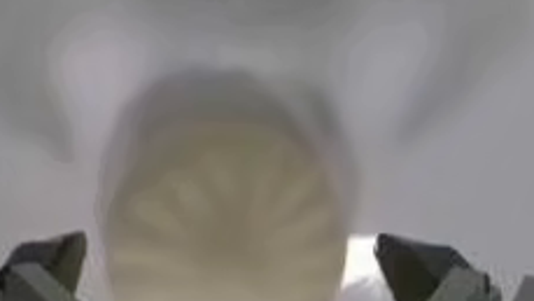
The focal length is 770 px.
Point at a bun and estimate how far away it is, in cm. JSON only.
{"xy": [229, 201], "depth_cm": 26.1}
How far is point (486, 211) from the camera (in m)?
0.267
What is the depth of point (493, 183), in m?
0.267
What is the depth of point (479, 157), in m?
0.267
